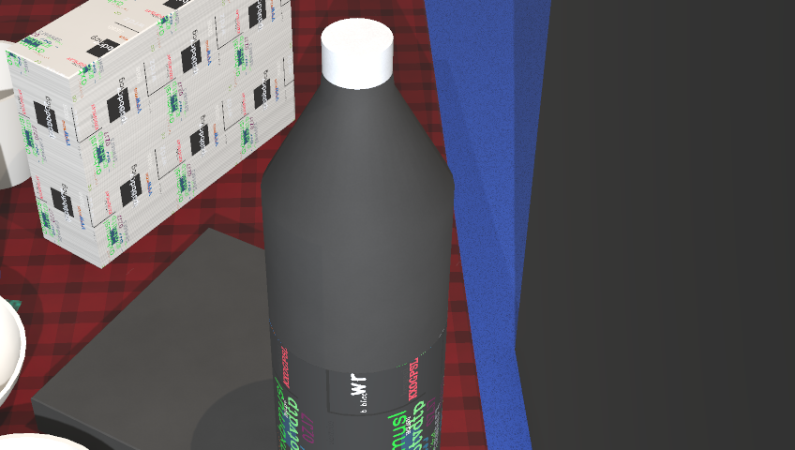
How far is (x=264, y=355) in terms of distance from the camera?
803mm

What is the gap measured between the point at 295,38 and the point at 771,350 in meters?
0.545

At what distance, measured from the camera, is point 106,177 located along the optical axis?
867mm

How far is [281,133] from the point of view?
102.2 cm

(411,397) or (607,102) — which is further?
(607,102)

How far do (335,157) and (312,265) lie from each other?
0.170 ft

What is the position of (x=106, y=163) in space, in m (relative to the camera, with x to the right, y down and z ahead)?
(-0.188, -0.040, 0.862)

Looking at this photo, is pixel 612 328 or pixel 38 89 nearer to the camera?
pixel 38 89

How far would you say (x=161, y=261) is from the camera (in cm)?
90.9

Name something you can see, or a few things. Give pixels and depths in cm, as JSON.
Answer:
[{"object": "bottle", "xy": [357, 259], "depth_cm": 57.5}]

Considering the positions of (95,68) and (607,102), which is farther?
(607,102)

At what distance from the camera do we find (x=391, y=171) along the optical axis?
567 mm

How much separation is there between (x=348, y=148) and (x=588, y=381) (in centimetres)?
71.4

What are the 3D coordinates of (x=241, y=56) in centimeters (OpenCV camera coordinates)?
(-11.0, -11.9, 94.2)

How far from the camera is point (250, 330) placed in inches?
32.24

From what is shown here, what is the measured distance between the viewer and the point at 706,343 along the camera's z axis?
2.757 feet

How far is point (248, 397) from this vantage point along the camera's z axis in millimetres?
777

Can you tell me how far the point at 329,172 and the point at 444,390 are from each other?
291 millimetres
